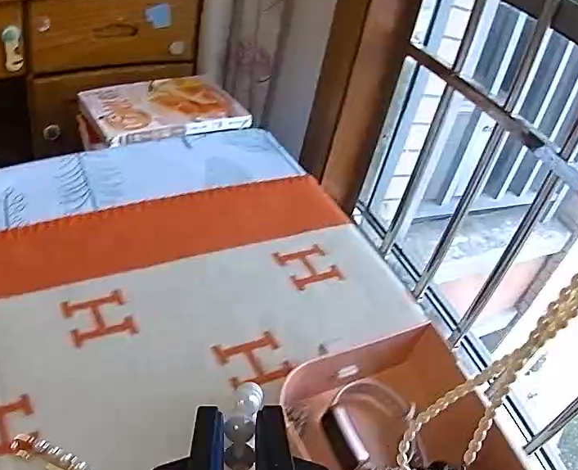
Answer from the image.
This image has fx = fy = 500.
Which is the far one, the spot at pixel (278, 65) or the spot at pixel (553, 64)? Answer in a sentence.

Ranking the spot at pixel (278, 65) and the spot at pixel (553, 64) by depth, the farther comes out as the spot at pixel (278, 65).

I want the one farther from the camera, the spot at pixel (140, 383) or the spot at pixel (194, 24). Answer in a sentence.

Measured from the camera, the farther of the spot at pixel (140, 383) and the spot at pixel (194, 24) is the spot at pixel (194, 24).

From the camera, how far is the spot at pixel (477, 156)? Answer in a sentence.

From the lens, the spot at pixel (477, 156) is about 1.354 m away.

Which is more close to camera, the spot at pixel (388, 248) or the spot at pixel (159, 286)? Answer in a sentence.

Weighing the spot at pixel (388, 248) against the spot at pixel (159, 286) for camera distance, the nearer is the spot at pixel (159, 286).

